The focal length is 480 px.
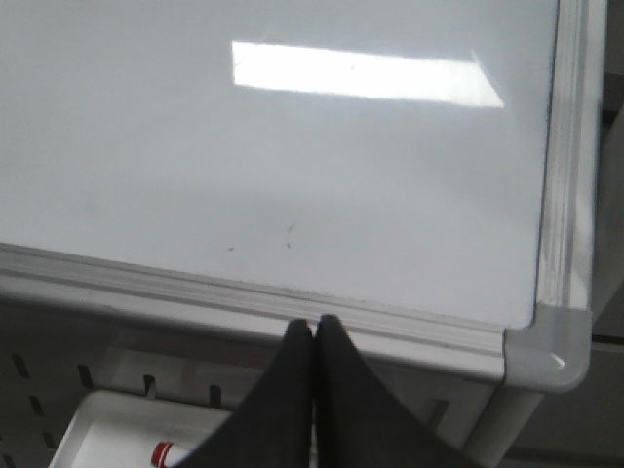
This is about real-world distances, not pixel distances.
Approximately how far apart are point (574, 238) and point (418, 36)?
10.4 centimetres

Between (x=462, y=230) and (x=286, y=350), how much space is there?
0.12 m

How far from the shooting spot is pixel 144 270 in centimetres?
18.3

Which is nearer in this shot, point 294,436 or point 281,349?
point 294,436

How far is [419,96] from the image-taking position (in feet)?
0.66

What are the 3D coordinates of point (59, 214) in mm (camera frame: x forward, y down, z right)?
(187, -4, -100)

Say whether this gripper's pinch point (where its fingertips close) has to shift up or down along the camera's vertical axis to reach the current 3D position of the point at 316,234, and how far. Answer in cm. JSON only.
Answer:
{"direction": "up", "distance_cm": 2.8}

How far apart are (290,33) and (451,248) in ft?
0.37

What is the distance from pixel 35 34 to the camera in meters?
0.20

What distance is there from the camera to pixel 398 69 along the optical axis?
0.20 meters

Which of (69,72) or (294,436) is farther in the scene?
(69,72)

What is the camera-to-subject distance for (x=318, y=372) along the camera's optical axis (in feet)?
0.30

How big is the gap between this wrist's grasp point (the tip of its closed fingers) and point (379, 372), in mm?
73

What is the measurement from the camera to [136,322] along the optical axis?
180mm

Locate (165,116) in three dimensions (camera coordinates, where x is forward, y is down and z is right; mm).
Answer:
(196, -44, -62)

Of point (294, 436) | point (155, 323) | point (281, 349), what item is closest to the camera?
point (294, 436)

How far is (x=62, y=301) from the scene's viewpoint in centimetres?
17.5

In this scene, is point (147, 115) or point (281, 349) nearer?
point (281, 349)

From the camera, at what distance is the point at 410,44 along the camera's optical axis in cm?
20.4

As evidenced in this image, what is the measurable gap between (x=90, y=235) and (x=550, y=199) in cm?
18.2

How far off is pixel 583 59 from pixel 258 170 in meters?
0.14

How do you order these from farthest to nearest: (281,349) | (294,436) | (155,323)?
1. (155,323)
2. (281,349)
3. (294,436)

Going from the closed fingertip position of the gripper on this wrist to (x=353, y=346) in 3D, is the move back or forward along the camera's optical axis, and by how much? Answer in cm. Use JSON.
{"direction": "back", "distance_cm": 2.0}

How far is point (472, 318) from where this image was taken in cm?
18.2

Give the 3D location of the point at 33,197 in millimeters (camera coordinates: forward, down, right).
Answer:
(188, -10, -110)

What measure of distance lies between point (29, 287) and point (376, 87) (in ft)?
0.51

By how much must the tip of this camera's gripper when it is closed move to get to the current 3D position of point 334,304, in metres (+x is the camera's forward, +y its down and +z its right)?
(0.064, -0.001, 0.007)
